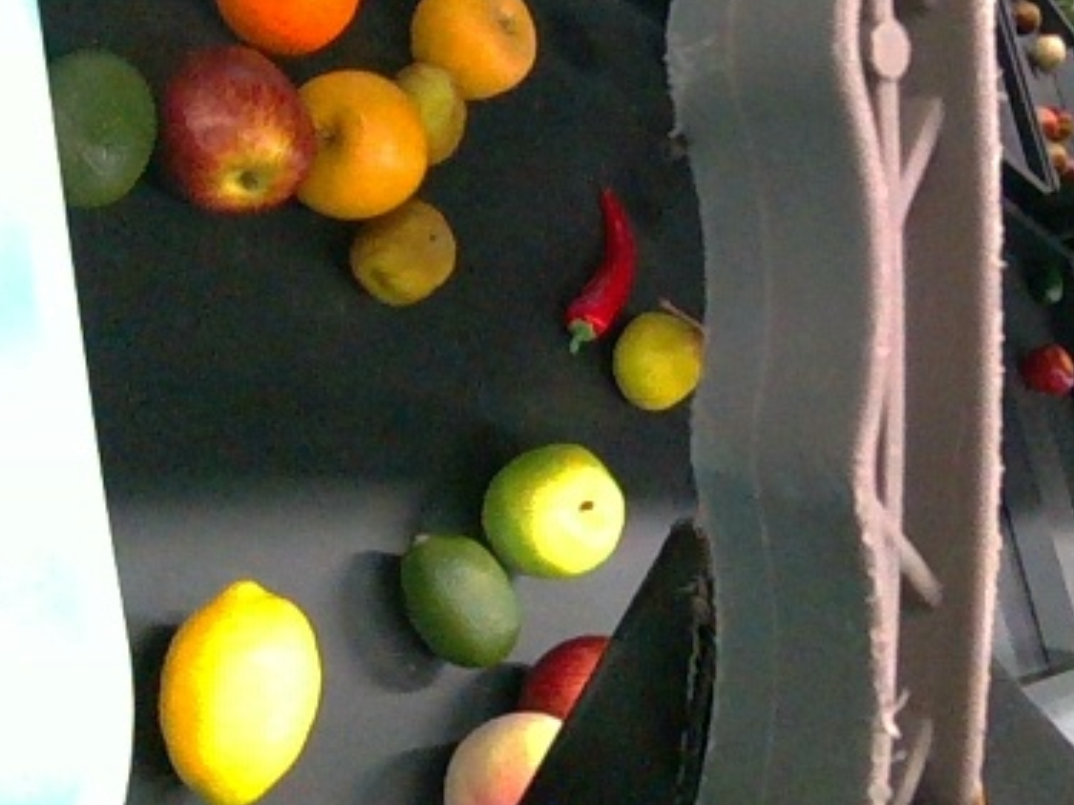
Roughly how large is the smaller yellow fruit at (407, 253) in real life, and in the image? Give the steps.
Physical size ≈ 6.0 cm
Edges: (356, 279), (451, 232)
Size in the image = sqrt((451 - 356)^2 + (279 - 232)^2) = 106 px
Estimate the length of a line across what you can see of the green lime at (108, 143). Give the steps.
Physical size ≈ 6.8 cm
Edges: (97, 51), (115, 199)
Size in the image = sqrt((115 - 97)^2 + (199 - 51)^2) = 149 px
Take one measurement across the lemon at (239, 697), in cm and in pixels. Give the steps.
Physical size ≈ 6.4 cm
Edges: (161, 697), (319, 697)
Size in the image = 319 - 161 = 158 px
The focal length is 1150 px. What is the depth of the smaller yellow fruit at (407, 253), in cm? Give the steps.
Depth = focal length * physical size / size in the image = 1150 * 6.0 / 106 = 65.1 cm
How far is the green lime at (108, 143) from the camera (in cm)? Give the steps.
Depth = focal length * physical size / size in the image = 1150 * 6.8 / 149 = 52.5 cm
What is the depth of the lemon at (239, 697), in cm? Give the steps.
Depth = focal length * physical size / size in the image = 1150 * 6.4 / 158 = 46.6 cm
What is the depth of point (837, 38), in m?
0.06
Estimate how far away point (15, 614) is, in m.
0.22
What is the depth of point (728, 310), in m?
0.07
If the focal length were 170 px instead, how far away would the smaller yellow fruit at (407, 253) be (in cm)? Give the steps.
Depth = focal length * physical size / size in the image = 170 * 6.0 / 106 = 9.6 cm
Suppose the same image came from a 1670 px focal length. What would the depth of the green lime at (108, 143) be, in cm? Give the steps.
Depth = focal length * physical size / size in the image = 1670 * 6.8 / 149 = 76.2 cm
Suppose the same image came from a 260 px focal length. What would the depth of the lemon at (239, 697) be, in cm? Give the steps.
Depth = focal length * physical size / size in the image = 260 * 6.4 / 158 = 10.5 cm
